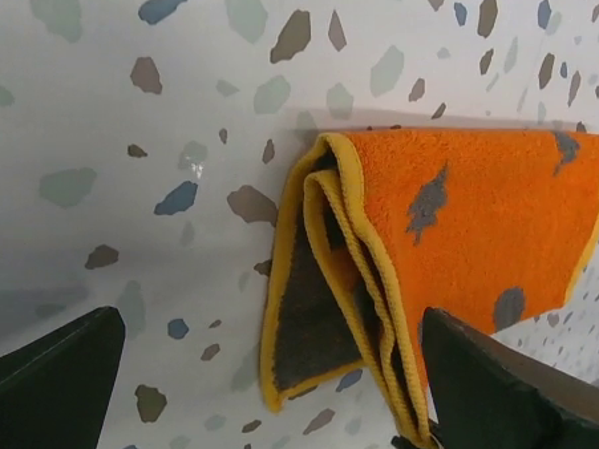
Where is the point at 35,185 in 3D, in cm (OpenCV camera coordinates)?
(-7.1, -1.0, 13.7)

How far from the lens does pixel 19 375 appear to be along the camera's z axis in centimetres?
9.3

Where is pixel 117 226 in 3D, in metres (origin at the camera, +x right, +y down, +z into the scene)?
(-0.055, 0.001, 0.157)

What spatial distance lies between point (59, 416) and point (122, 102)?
0.272ft

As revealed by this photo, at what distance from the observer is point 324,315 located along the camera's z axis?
0.759ft

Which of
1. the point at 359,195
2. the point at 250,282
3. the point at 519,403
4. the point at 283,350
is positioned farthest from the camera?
the point at 283,350

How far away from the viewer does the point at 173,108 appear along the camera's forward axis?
155mm

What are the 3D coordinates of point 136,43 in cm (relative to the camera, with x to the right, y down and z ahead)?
(-4.5, -4.9, 14.1)

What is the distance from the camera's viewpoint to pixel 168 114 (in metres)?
0.15

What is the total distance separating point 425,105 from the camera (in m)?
0.23

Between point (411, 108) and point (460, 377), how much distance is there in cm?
13.8

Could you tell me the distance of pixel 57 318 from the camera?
0.507 ft

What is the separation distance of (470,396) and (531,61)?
22.0 centimetres

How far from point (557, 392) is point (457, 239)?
0.572 ft

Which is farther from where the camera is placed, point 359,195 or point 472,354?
point 359,195

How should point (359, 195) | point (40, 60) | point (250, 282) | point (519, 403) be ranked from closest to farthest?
point (519, 403) < point (40, 60) < point (359, 195) < point (250, 282)

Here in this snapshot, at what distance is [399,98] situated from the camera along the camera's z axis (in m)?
0.22

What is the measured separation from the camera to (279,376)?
0.23 metres

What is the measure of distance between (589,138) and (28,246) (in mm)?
311

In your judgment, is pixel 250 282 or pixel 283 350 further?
pixel 283 350

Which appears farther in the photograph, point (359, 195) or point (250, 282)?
point (250, 282)

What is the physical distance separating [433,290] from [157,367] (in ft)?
0.45

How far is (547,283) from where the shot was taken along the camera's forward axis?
345mm
